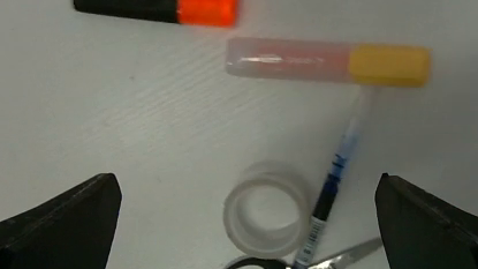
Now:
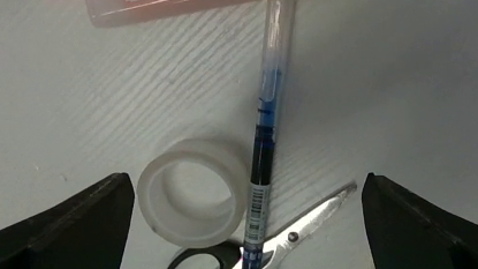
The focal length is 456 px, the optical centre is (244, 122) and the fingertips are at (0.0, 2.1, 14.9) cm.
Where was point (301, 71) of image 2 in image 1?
[372, 142]
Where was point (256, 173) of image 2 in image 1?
[317, 210]
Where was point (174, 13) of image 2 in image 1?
[288, 77]
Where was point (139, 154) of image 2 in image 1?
[231, 175]
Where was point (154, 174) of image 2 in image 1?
[241, 193]
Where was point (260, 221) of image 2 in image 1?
[313, 248]
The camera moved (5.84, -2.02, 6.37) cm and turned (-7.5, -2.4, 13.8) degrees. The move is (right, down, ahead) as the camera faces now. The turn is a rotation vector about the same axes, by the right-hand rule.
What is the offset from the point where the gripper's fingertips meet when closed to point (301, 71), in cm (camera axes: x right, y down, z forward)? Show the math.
In image 1: (372, 142)
Lens distortion: small
Corrected for the turn = (372, 142) rotated by (7.5, 2.4, -13.8) degrees = (388, 48)
Disparity in x = 388 - 301 = 87 px
Pixels from centre = 388 - 244 = 144 px
Depth = (focal length * move right - pixels from centre * move ahead) / disparity = (456 * 5.84 - 144 * 6.37) / 87 = (2663.04 - 917.28) / 87 = 1745.76 / 87 = 20.1 cm
Right of the camera = (x - centre x) * depth / focal length = (301 - 244) * 20.1 / 456 = 2.5 cm
Down from the camera = (y - centre y) * depth / focal length = (71 - 122) * 20.1 / 456 = -2.2 cm
From the fingertips = (right, down, depth) - fingertips = (2.5, -2.2, 20.1) - (0.0, 2.1, 14.9) = (2.5, -4.3, 5.2) cm
Would the fingertips close on that exact spot? no
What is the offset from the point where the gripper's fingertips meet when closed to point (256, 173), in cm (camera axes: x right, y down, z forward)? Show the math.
In image 1: (317, 210)
Lens distortion: small
Corrected for the turn = (317, 210) rotated by (7.5, 2.4, -13.8) degrees = (347, 128)
Disparity in x = 347 - 256 = 91 px
Pixels from centre = 347 - 244 = 103 px
Depth = (focal length * move right - pixels from centre * move ahead) / disparity = (456 * 5.84 - 103 * 6.37) / 91 = (2663.04 - 656.11) / 91 = 2006.93 / 91 = 22.1 cm
Right of the camera = (x - centre x) * depth / focal length = (256 - 244) * 22.1 / 456 = 0.6 cm
Down from the camera = (y - centre y) * depth / focal length = (173 - 122) * 22.1 / 456 = 2.5 cm
From the fingertips = (right, down, depth) - fingertips = (0.6, 2.5, 22.1) - (0.0, 2.1, 14.9) = (0.6, 0.4, 7.2) cm
Would the fingertips close on that exact spot? no
